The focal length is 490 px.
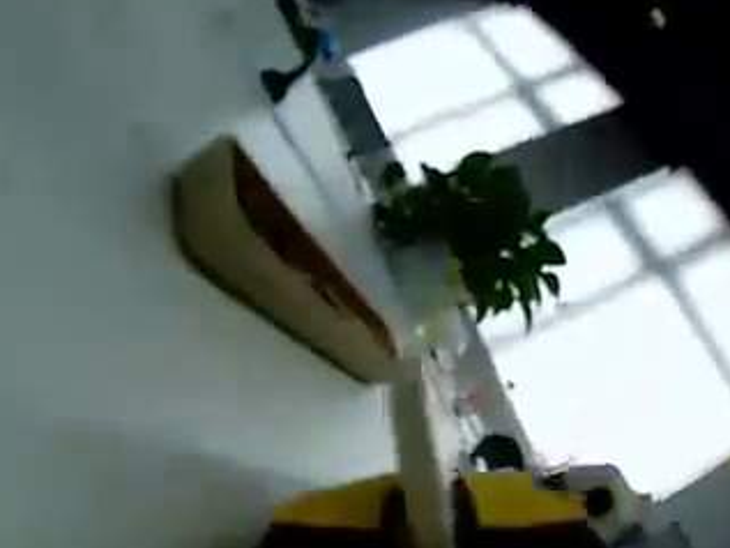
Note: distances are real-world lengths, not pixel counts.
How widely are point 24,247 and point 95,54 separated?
0.086m

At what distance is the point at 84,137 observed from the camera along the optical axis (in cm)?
11.5

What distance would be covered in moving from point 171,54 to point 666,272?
290.0cm

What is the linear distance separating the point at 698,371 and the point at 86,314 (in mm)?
2815

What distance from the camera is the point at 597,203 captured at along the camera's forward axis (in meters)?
2.750

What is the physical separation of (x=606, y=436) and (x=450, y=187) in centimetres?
185.3

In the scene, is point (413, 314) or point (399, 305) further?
point (413, 314)

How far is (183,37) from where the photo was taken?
22.9 centimetres

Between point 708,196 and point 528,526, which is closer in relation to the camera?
point 528,526

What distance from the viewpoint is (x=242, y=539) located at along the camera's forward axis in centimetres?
10.9

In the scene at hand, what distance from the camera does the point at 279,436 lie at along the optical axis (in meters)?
0.163

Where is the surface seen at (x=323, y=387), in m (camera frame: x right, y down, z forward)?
(-0.022, 0.057, 0.237)

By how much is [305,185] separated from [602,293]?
8.229 ft

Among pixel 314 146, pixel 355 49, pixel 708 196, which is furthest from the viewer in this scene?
pixel 355 49

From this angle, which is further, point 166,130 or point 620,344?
point 620,344

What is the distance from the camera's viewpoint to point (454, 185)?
3.531 feet

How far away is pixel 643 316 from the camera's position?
2.372m

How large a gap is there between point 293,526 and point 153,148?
13.1 cm

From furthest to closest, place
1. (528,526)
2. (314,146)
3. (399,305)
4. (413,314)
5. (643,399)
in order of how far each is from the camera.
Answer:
(643,399) → (413,314) → (399,305) → (314,146) → (528,526)

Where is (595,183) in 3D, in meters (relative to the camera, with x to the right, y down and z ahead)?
(1.466, -0.589, 2.812)

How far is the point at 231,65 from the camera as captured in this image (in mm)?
319

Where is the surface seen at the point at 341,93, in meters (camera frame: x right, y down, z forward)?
(-0.160, -1.083, 2.774)

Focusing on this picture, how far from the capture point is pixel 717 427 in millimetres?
1974
